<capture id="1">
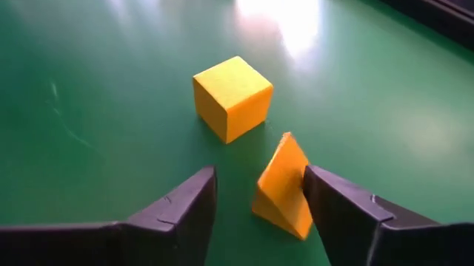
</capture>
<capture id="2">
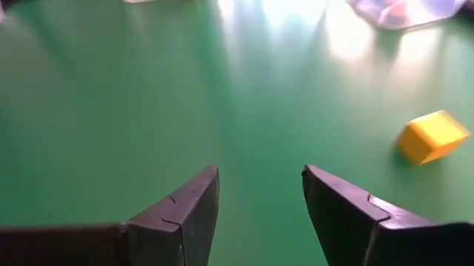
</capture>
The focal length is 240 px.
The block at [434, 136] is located 17.1 cm from the end effector's fingertips.
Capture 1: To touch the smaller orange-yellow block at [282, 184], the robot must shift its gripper 0.7 cm right, 0.2 cm down and 0.4 cm back.
